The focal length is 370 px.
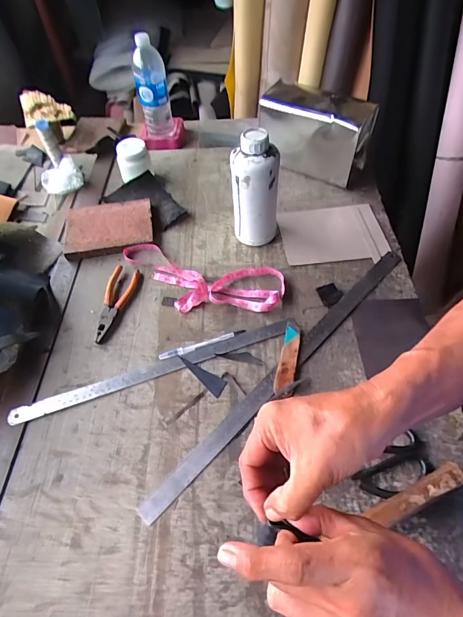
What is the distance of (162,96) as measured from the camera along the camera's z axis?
3.180 feet

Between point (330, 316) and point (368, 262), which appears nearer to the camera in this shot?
point (330, 316)

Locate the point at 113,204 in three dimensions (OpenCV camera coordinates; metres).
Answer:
(-0.269, -0.237, 0.851)

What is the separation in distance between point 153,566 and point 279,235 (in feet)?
2.02

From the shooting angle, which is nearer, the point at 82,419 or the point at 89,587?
the point at 89,587

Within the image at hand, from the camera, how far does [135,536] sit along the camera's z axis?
0.48 meters

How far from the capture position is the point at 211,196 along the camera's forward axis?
90.2cm

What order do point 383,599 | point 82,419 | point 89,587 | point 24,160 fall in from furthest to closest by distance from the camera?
point 24,160, point 82,419, point 89,587, point 383,599

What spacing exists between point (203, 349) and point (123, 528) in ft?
0.91

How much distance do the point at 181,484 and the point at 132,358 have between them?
0.728 ft

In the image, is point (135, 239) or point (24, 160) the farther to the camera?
point (24, 160)

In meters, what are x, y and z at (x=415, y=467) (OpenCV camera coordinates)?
(0.249, 0.215, 0.505)

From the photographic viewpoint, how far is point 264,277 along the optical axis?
0.73m

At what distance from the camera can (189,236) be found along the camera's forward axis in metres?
0.81

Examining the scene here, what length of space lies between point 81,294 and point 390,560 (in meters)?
0.68

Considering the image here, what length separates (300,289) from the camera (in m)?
0.71

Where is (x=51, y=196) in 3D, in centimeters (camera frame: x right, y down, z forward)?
(-44.9, -28.0, 93.2)

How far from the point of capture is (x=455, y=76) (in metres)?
1.40

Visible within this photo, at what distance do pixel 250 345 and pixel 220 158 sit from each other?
22.38 inches

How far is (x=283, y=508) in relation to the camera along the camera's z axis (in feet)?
0.84

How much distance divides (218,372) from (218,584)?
279mm

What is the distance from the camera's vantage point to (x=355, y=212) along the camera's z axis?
83.4 centimetres

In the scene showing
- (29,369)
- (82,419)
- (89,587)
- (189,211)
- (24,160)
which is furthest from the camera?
(24,160)
